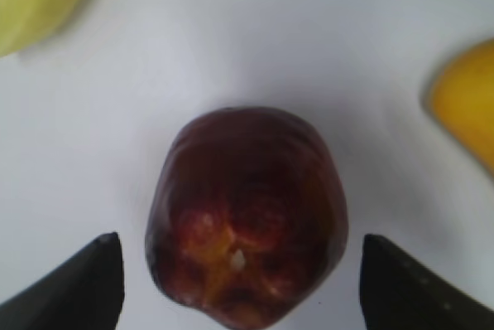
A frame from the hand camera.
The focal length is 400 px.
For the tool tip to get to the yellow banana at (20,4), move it 3.0 inches left, 2.8 inches up and 1.9 inches forward.
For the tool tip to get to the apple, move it 0.1 inches right, 0.6 inches up and 0.2 inches back.
